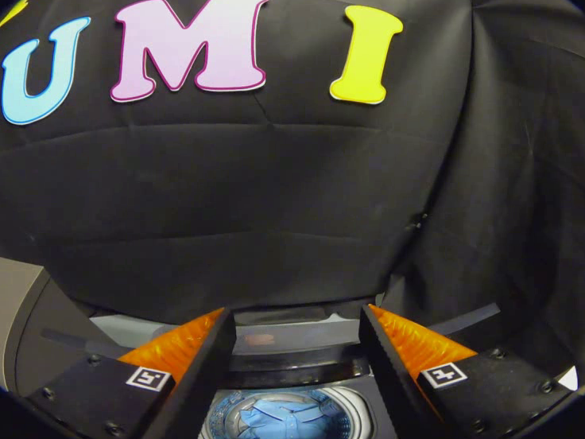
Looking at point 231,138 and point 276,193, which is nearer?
point 231,138

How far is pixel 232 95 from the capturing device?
489 mm

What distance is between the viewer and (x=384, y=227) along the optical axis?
810 mm

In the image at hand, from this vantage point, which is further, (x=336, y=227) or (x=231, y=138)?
(x=336, y=227)

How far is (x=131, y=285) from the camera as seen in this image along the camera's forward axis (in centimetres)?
74.9

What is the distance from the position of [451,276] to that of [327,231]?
1.482 ft

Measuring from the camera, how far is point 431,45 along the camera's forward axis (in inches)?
18.07

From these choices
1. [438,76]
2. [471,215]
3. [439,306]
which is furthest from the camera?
[439,306]

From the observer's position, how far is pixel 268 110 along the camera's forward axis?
527 mm

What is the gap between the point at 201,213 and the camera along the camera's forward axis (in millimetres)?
649

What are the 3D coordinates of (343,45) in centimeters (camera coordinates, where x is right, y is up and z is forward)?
(11.3, 44.6, 45.2)

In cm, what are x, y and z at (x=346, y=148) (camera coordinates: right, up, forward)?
(13.5, 20.3, 61.8)

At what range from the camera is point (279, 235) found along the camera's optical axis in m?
0.744

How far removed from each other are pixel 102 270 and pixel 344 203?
81.9cm

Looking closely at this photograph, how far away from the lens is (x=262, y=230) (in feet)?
2.367

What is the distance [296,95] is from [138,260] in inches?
27.17

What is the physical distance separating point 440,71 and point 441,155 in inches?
11.53
